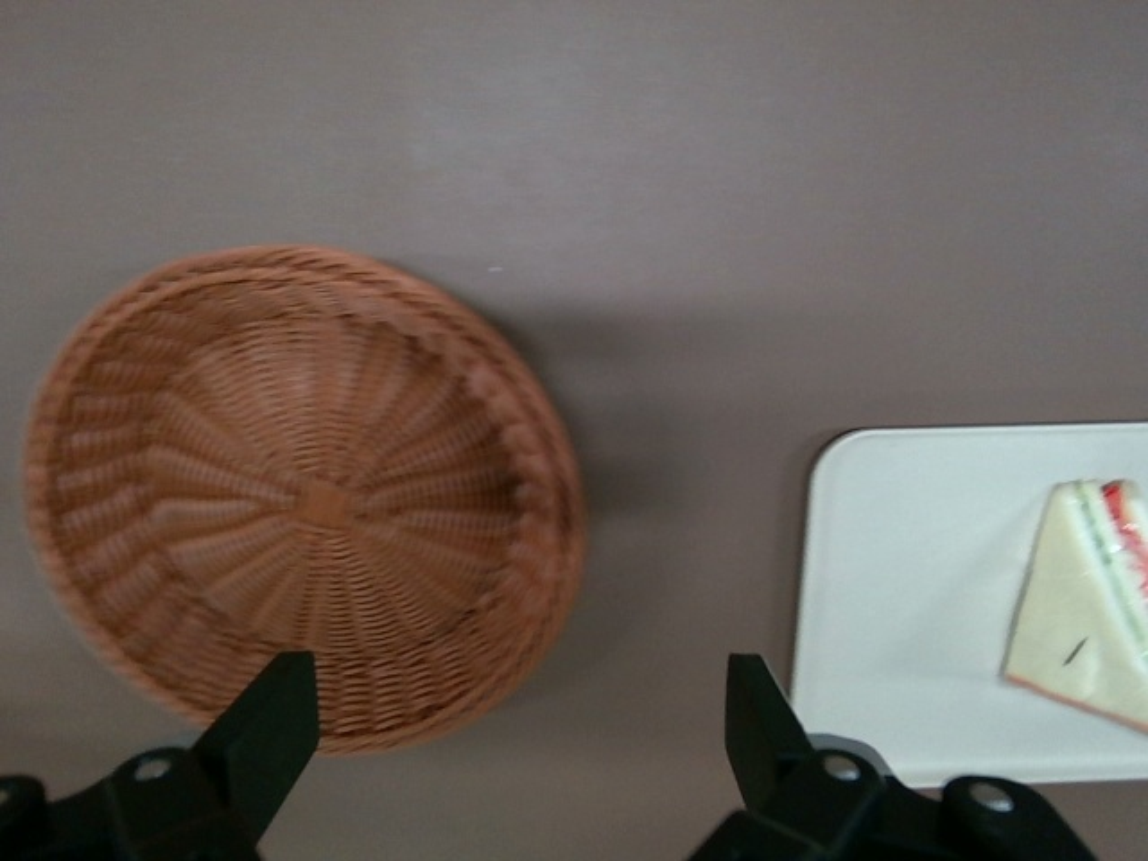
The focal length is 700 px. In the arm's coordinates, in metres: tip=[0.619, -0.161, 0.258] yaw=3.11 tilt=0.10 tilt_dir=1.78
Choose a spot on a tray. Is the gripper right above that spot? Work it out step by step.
Tray: pixel (897, 592)
Spot straight below the gripper: (542, 440)
Gap right in the image ≈ 0.227 m
Gap up in the image ≈ -0.125 m
Image right, in the arm's axes = (cos(yaw), sin(yaw)) = (cos(3.11), sin(3.11)) = (-1.000, 0.032)
Image up, in the arm's axes = (-sin(yaw), cos(yaw)) = (-0.032, -1.000)
Move = gap right × image right + gap up × image up = 0.227 × (-1.000, 0.032) + (-0.125) × (-0.032, -1.000) = (-0.223, 0.132) m
Goal = tip + move = (0.619, -0.161) + (-0.223, 0.132) = (0.396, -0.029) m
Length of the move = √((-0.223)² + 0.132²) = 0.259 m
Lined up (within 0.02 m)? 0.259 ≥ 0.02, so no
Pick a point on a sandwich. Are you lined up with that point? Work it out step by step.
Sandwich: pixel (1084, 600)
Spot straight below the gripper: (542, 440)
Gap right in the image ≈ 0.338 m
Gap up in the image ≈ -0.124 m
Image right, in the arm's axes = (cos(yaw), sin(yaw)) = (cos(3.11), sin(3.11)) = (-1.000, 0.032)
Image up, in the arm's axes = (-sin(yaw), cos(yaw)) = (-0.032, -1.000)
Move = gap right × image right + gap up × image up = 0.338 × (-1.000, 0.032) + (-0.124) × (-0.032, -1.000) = (-0.334, 0.135) m
Goal = tip + move = (0.619, -0.161) + (-0.334, 0.135) = (0.285, -0.026) m
Length of the move = √((-0.334)² + 0.135²) = 0.360 m
Lined up (within 0.02 m)? 0.360 ≥ 0.02, so no
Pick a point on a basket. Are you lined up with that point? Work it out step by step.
Basket: pixel (307, 495)
Spot straight below the gripper: (542, 440)
Gap right in the image ≈ -0.139 m
Gap up in the image ≈ -0.043 m
Image right, in the arm's axes = (cos(yaw), sin(yaw)) = (cos(3.11), sin(3.11)) = (-1.000, 0.032)
Image up, in the arm's axes = (-sin(yaw), cos(yaw)) = (-0.032, -1.000)
Move = gap right × image right + gap up × image up = -0.139 × (-1.000, 0.032) + (-0.043) × (-0.032, -1.000) = (0.140, 0.039) m
Goal = tip + move = (0.619, -0.161) + (0.140, 0.039) = (0.759, -0.122) m
Length of the move = √(0.140² + 0.039²) = 0.145 m
Lined up (within 0.02 m)? 0.145 ≥ 0.02, so no
